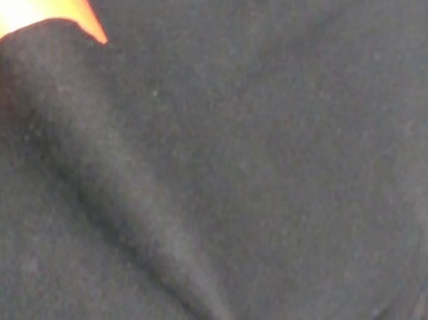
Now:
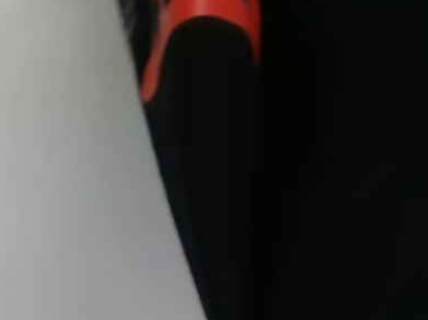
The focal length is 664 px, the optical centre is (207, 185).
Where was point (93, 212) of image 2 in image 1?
out of view
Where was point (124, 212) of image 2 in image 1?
out of view
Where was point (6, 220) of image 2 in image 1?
out of view
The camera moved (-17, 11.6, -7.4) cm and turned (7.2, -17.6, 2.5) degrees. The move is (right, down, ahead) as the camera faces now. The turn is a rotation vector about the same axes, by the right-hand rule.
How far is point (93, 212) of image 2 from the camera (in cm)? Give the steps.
Same point in image 1: out of view, so can't triangulate
Depth ≈ 29.6 cm
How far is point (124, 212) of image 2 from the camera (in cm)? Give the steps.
Same point in image 1: out of view, so can't triangulate
Depth ≈ 29.4 cm
